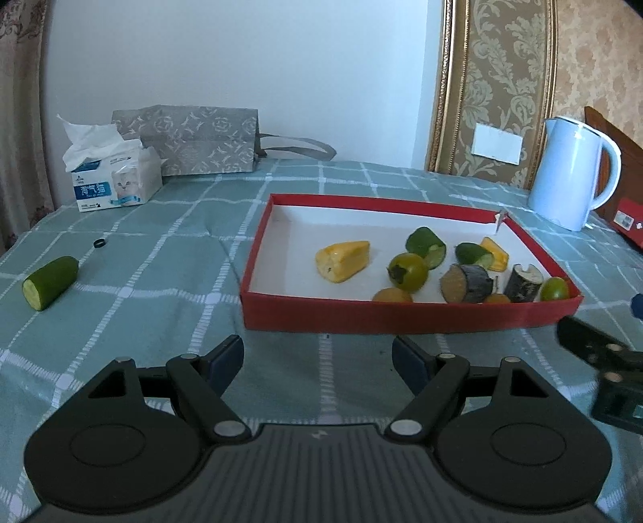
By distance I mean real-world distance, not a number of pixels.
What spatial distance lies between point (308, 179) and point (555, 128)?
53.6 cm

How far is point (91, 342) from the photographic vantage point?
0.174 metres

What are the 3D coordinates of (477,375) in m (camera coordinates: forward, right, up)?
(0.085, 0.053, -0.036)

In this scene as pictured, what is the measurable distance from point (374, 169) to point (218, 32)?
0.562 metres

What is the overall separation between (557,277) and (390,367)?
0.203 m

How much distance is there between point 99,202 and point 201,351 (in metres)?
0.350

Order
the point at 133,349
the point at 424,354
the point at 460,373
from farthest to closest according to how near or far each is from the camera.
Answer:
1. the point at 133,349
2. the point at 424,354
3. the point at 460,373

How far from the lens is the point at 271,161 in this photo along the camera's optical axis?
1.931 ft

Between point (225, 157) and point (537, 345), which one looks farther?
point (225, 157)

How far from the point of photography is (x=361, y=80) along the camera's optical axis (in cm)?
67.4

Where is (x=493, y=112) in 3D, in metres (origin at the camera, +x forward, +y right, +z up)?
(0.632, 0.470, 0.418)

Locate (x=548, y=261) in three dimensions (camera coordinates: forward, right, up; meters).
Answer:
(0.267, 0.259, 0.007)

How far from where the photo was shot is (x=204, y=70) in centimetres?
63.3

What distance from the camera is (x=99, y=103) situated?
63.1 centimetres

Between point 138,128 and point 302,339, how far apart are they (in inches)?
18.95

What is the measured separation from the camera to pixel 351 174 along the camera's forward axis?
0.547 meters

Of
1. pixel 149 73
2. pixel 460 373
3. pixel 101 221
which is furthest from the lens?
pixel 149 73

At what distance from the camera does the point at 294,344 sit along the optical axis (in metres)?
0.199

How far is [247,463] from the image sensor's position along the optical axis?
48 millimetres

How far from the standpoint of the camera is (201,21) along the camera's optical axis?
21.77 inches

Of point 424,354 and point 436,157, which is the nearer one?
point 424,354

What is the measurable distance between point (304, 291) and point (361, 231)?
13.0 cm

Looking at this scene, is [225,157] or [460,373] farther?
[225,157]
